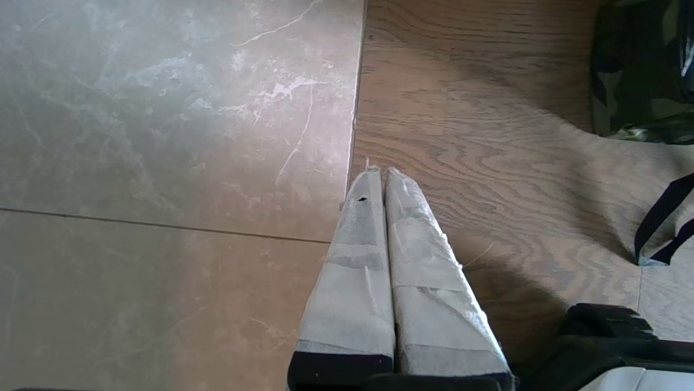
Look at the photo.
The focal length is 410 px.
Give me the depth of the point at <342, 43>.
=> 23.2 inches
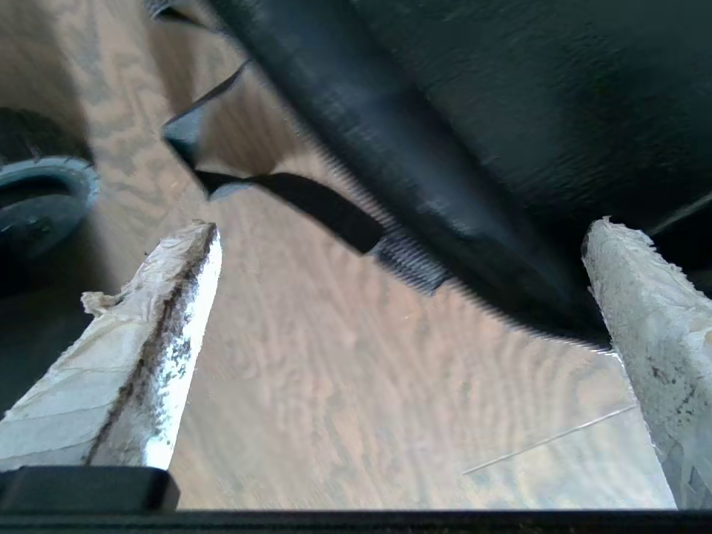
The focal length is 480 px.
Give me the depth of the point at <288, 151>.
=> 12.8 inches
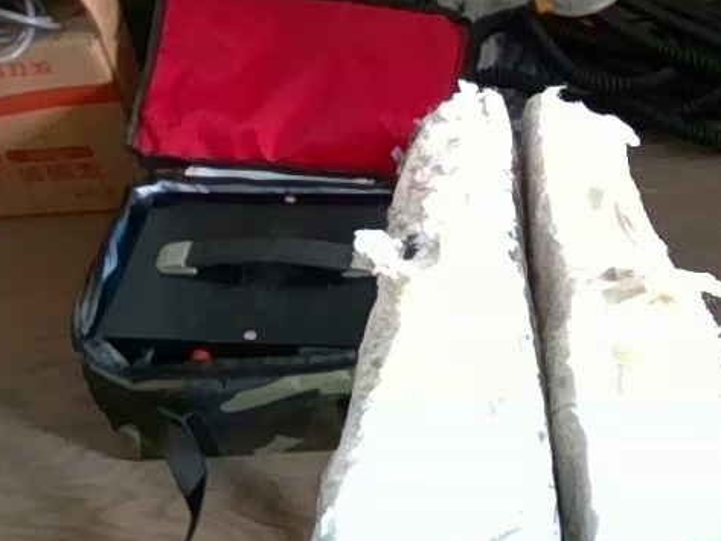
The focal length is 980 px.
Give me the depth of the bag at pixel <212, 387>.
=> 29.6 inches
